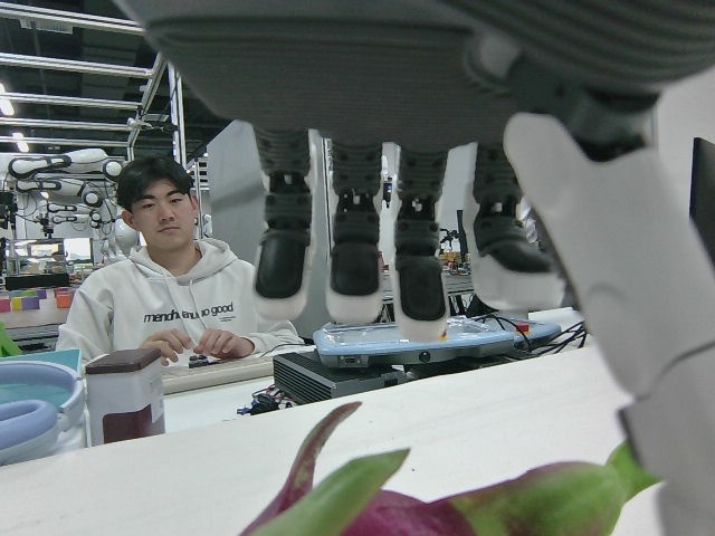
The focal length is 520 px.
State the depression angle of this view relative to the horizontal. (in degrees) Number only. 4
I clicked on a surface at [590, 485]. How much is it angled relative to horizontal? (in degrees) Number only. 36
